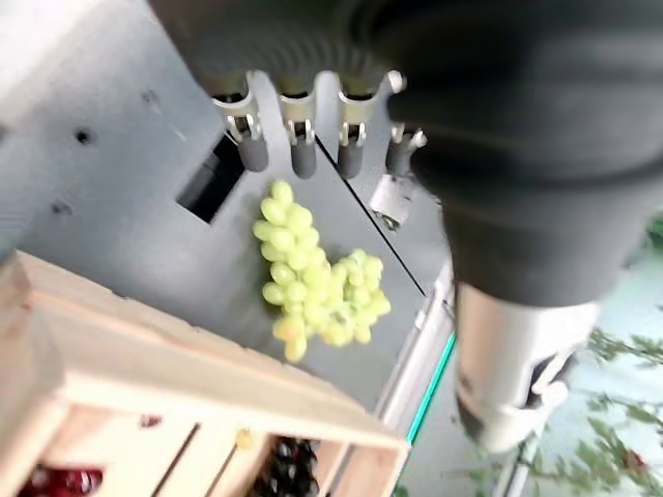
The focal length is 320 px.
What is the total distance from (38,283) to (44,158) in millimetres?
77

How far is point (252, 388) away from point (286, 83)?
6.74 inches

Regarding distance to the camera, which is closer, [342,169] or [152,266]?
[342,169]

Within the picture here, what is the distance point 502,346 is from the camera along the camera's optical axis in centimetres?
7.2

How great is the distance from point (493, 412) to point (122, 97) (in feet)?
0.846

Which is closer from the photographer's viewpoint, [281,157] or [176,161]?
[176,161]

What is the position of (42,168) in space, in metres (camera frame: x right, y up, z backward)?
(-0.168, 0.057, -0.185)

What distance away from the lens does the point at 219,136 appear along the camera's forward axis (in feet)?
0.850

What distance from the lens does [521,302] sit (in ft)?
0.207

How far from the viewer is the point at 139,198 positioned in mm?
226

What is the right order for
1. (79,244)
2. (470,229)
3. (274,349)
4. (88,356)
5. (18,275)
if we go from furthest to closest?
(274,349) → (79,244) → (18,275) → (88,356) → (470,229)

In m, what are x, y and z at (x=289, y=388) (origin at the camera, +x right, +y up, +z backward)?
(-0.041, -0.101, -0.273)

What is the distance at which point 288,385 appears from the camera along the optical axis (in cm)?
27.9

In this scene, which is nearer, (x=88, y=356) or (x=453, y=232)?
(x=453, y=232)

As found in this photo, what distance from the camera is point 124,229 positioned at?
22.4 cm

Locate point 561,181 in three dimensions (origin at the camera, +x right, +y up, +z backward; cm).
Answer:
(3.3, 1.3, -4.8)

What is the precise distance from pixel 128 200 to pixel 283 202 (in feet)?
0.402

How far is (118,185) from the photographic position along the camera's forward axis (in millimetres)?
215

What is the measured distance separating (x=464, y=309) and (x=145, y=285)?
9.46 inches

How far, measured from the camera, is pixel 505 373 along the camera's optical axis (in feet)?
0.250

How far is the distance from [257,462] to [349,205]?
0.313 metres

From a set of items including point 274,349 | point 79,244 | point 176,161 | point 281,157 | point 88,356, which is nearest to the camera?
point 88,356

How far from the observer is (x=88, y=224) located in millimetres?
208
